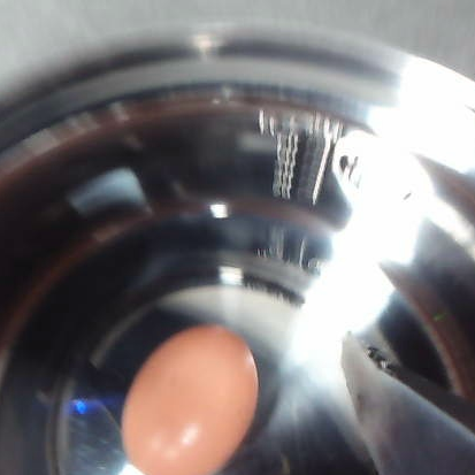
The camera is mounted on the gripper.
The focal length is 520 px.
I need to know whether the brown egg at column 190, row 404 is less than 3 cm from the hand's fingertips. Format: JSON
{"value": false}

